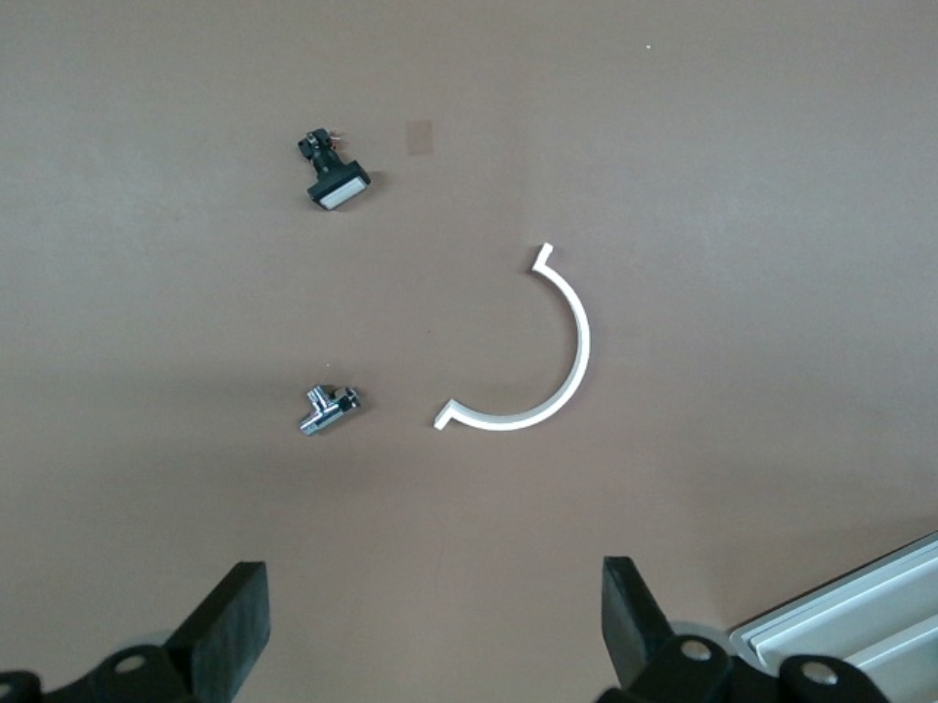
If we only count the gripper's forward direction, how far is the white curved strip at pixel (584, 346) from the fingertips? Report lengths in millimeters. Leave out the unit. 355
What is the vertical displacement of the white curved strip at pixel (584, 346) from the gripper axis in the gripper's own frame? Report lengths in millimeters. Leave out the unit. Use signs: + is down. -42
distance left right from fingers to the white curved strip at pixel (584, 346)? Report lengths in millimeters. Leave out the unit. Count right as positive. +109
